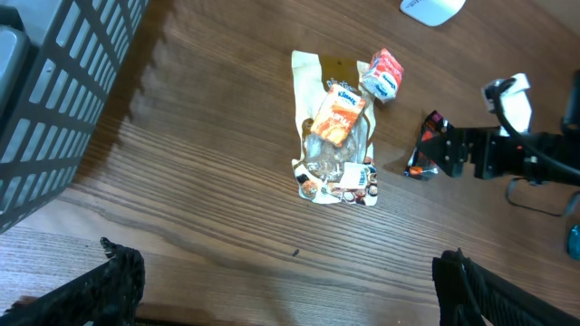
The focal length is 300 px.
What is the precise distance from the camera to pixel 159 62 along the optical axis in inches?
14.90

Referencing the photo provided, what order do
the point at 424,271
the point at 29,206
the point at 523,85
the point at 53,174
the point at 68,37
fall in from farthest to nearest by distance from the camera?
the point at 424,271 → the point at 523,85 → the point at 53,174 → the point at 29,206 → the point at 68,37

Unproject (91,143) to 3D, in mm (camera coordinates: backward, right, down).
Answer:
(-355, -242, -25)

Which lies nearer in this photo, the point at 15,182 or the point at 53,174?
the point at 15,182

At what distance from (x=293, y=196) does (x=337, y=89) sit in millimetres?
168

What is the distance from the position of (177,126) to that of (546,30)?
2.561ft

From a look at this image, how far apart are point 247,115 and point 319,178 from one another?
5.39 inches

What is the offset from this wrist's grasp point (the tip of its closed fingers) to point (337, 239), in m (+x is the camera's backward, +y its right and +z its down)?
(-0.372, 0.075, 0.087)

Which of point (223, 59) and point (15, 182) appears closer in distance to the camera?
point (15, 182)

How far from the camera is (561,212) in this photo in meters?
0.654

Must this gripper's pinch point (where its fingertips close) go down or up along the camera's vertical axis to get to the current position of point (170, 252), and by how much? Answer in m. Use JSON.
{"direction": "down", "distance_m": 0.083}

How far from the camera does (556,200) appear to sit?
649mm

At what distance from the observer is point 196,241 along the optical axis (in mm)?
396

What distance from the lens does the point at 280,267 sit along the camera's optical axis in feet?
1.430

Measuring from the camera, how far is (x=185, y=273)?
1.286 ft

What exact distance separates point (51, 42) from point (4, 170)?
3.14 inches

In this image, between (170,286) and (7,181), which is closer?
(7,181)

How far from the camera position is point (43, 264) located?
1.117ft

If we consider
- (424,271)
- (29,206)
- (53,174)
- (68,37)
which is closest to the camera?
(68,37)

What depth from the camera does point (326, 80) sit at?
438 millimetres

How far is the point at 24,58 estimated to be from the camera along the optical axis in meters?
0.142

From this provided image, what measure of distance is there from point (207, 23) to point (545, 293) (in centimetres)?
85.8

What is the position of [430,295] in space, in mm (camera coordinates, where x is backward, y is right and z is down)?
(-532, 255, 241)

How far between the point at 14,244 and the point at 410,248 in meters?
0.557

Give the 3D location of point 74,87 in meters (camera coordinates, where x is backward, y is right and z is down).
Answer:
(-0.218, -0.162, -0.057)

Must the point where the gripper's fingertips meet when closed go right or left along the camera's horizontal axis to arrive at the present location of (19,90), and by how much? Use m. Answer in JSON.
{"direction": "left", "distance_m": 0.138}

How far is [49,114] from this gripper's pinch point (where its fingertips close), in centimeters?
20.2
